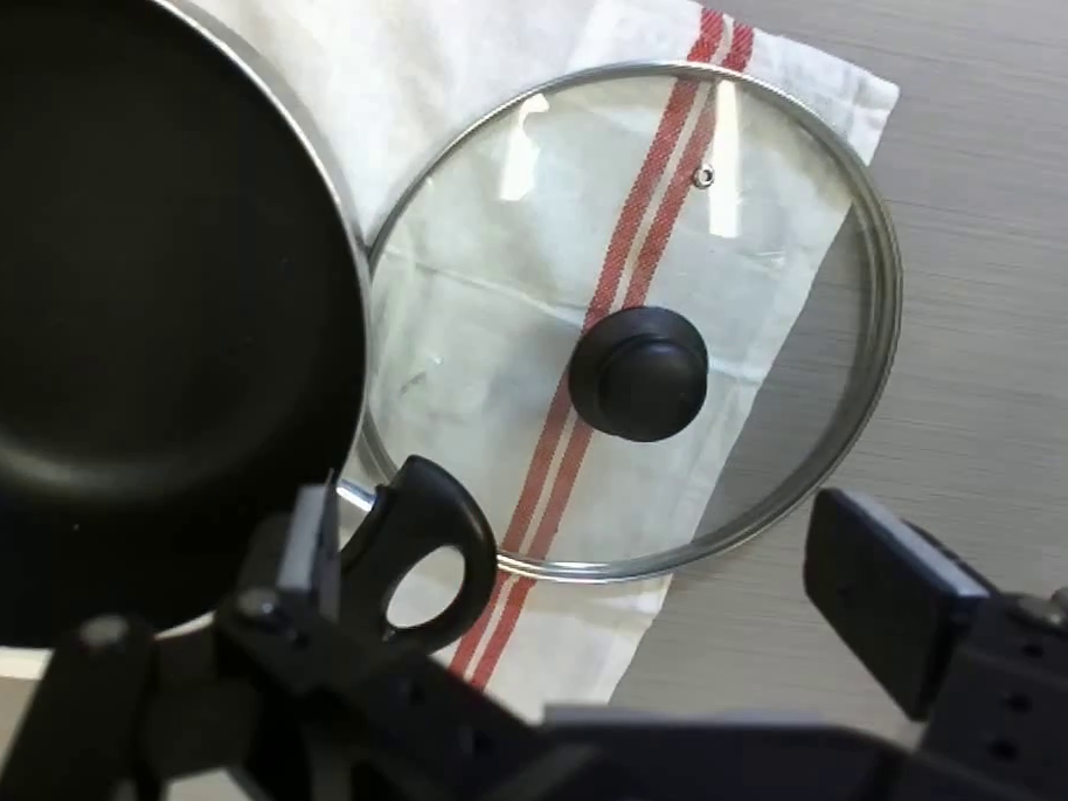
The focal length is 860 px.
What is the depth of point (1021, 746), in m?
0.085
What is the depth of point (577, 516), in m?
0.444
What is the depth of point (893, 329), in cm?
40.0
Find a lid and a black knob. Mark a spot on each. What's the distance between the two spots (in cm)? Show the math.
Lid: at (637, 259), depth ≈ 38.8 cm
Black knob: at (637, 366), depth ≈ 35.6 cm
Difference across the image ≈ 5.1 cm
Depth difference = 38.8 − 35.6 = 3.2 cm
Total distance = √(difference across the image² + depth difference²) = √(5.1² + 3.2²) = 6.0 cm
